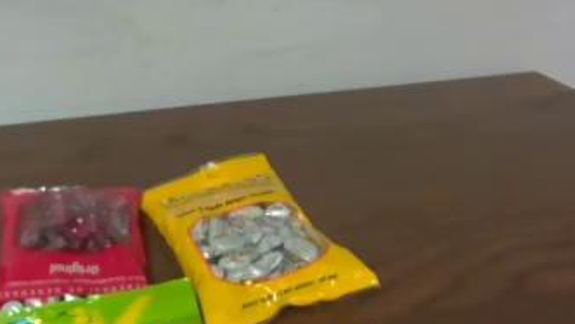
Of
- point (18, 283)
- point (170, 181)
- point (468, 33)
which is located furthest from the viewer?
point (468, 33)

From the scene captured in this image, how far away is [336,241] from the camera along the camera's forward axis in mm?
418

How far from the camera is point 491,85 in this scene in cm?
71.2

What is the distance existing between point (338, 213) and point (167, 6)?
0.933ft

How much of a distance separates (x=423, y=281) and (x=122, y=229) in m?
0.203

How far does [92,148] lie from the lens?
0.526 meters

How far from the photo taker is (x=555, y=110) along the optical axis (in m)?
0.654

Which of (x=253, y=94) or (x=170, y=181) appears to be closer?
(x=170, y=181)

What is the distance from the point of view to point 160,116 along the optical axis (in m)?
0.595

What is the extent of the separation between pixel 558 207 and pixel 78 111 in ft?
1.501

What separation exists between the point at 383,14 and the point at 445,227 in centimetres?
29.7

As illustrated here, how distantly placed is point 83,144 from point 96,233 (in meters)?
0.193

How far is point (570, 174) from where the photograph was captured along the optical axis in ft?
1.738

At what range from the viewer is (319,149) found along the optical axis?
54.7cm

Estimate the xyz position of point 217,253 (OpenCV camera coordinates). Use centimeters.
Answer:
(-4.5, 5.9, 35.7)

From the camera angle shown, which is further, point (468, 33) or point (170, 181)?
point (468, 33)

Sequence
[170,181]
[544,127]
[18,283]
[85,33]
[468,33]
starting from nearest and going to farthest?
[18,283]
[170,181]
[85,33]
[544,127]
[468,33]

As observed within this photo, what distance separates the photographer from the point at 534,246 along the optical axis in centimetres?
43.0

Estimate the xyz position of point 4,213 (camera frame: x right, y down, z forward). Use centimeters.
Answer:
(-20.0, 3.7, 37.0)

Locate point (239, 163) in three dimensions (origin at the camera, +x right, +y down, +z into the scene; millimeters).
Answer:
(-40, 2, 458)

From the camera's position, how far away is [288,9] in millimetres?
615

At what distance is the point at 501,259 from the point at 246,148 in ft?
0.780

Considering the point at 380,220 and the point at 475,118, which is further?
the point at 475,118
